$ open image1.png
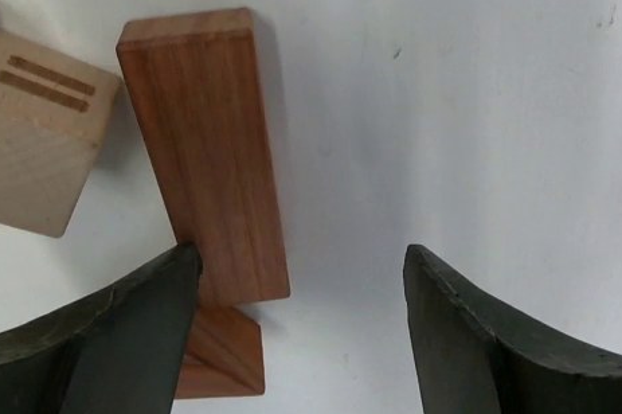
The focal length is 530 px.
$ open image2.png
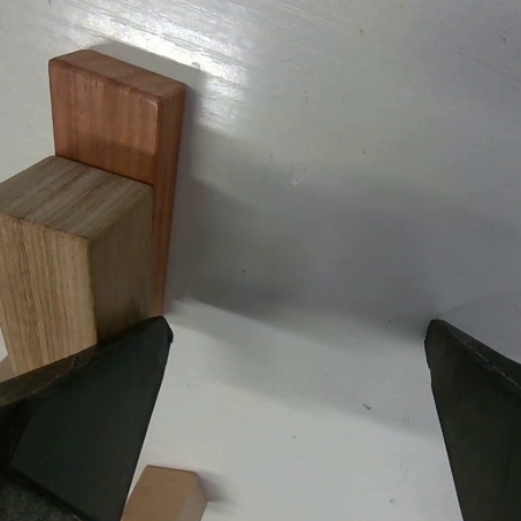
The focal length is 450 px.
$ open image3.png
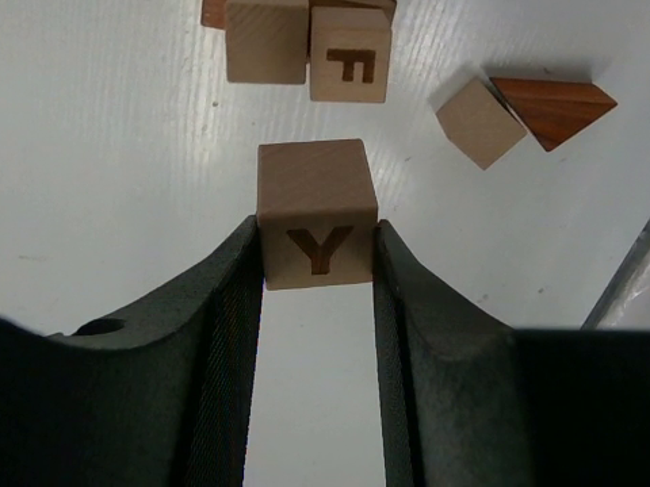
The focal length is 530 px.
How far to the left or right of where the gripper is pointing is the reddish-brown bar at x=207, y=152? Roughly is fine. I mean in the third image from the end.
Left: 2 centimetres.

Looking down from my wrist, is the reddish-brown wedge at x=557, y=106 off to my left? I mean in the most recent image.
No.

